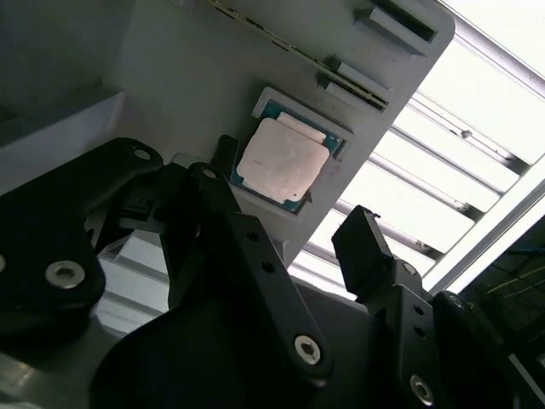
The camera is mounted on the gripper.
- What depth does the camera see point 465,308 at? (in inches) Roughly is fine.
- Point 465,308 sits about 4 in away.
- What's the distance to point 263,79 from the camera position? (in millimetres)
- 184 mm.
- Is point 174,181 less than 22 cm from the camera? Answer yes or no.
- Yes.
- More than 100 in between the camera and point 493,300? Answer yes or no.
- No.
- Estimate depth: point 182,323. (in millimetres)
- About 66 mm from the camera.
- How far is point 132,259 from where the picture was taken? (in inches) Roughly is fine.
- 10 in.
